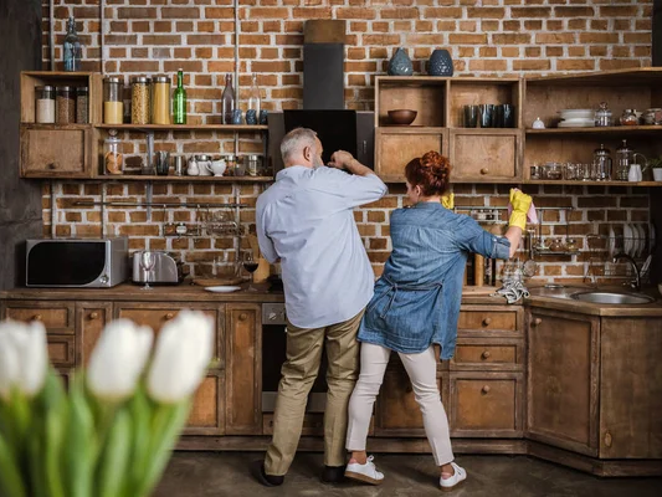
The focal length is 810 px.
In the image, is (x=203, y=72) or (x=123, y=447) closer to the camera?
(x=123, y=447)

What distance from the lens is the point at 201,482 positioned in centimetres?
406

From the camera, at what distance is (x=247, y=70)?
4989mm

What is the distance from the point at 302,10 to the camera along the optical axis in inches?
195

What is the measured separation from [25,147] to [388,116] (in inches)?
84.8

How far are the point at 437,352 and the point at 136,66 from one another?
2.58 meters

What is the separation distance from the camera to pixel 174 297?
14.5 feet

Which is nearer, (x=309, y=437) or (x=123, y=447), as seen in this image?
(x=123, y=447)

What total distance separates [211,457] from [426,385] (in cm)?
132

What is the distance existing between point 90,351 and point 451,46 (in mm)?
2789

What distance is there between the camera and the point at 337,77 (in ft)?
15.6

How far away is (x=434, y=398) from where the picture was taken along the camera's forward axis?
12.9ft

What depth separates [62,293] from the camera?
4.45m

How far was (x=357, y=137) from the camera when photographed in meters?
4.69

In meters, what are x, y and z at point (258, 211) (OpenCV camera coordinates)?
(-0.35, -0.18, 3.92)

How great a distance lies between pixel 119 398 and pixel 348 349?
312 centimetres

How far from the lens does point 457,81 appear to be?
4.78m

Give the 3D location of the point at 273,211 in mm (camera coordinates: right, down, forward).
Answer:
(-271, -174, 3844)

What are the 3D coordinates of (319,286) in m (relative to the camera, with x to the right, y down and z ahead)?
(-0.05, 0.18, 3.82)

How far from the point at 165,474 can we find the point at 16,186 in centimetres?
187
